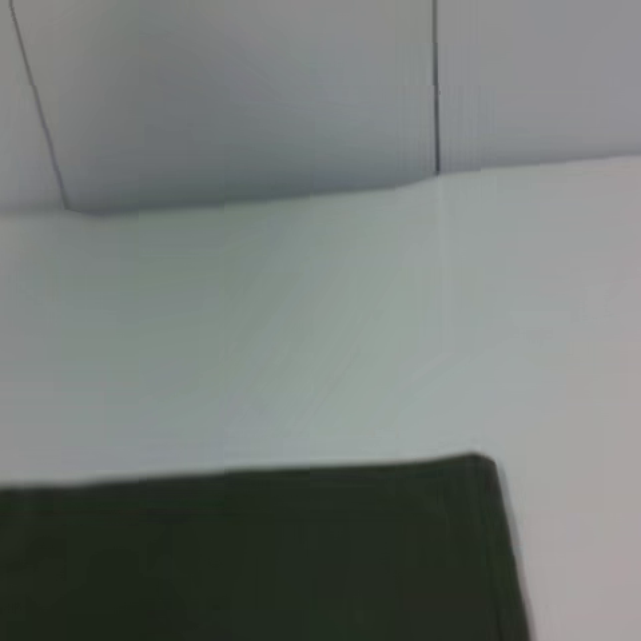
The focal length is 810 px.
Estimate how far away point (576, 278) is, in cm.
60.8
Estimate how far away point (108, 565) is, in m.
0.445
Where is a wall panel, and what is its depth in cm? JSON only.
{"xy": [238, 95], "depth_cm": 80.0}
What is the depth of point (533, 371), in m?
0.519
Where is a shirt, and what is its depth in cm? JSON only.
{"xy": [159, 560], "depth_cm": 44.1}
